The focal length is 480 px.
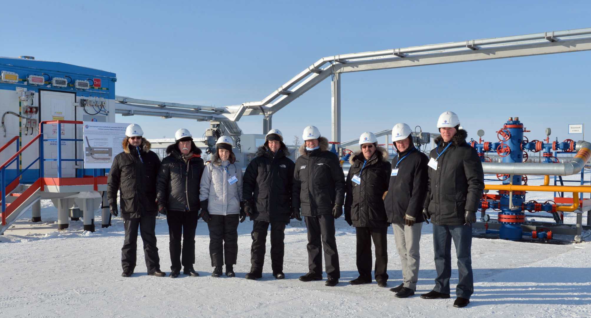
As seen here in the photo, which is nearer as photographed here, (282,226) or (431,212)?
(431,212)

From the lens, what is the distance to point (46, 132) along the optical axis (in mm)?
9841

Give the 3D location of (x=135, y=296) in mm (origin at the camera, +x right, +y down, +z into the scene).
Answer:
(-1676, 1442, 5025)

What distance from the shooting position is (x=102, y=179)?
387 inches

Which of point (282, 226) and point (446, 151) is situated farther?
point (282, 226)

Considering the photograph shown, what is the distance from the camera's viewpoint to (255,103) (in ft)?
62.8

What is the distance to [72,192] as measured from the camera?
31.3 ft

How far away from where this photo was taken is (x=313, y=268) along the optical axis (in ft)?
19.1

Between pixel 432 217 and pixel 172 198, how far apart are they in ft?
10.1

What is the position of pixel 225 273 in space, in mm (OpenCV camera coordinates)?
(-908, 1488, 6219)

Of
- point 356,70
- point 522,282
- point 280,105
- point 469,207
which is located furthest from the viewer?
point 280,105

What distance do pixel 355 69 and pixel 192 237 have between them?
10.6 metres

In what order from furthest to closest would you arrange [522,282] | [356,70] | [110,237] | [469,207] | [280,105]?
[280,105]
[356,70]
[110,237]
[522,282]
[469,207]

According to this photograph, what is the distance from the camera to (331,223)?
5757mm

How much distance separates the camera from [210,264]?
22.2ft

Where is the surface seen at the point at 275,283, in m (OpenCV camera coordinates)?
(-0.24, 1.46, 5.63)

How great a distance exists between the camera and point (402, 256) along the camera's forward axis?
17.3ft

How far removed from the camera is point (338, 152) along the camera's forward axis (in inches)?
611

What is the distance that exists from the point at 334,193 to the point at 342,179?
0.68ft

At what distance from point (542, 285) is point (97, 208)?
28.4ft

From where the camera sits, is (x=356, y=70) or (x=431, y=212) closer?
(x=431, y=212)

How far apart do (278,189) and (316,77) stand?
1141 cm

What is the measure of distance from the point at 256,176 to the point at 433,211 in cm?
223
